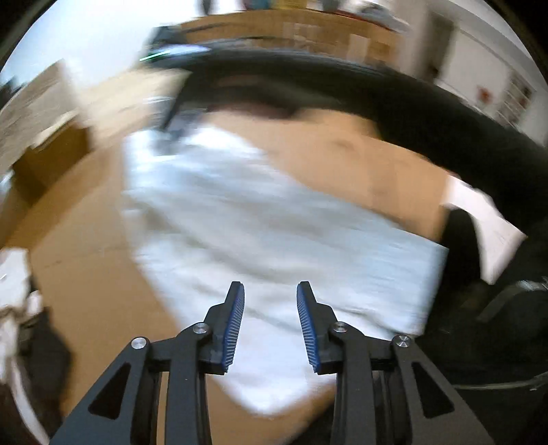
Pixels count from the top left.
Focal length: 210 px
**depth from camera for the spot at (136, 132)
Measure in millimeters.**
about 400 mm

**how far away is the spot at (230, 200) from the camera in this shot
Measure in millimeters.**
about 293 mm

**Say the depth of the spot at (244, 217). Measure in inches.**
about 11.0 in

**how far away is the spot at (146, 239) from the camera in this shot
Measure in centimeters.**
about 25.7 cm

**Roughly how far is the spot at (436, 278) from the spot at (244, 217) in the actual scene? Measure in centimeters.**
about 29.5 cm

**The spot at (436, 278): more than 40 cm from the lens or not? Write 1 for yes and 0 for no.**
0

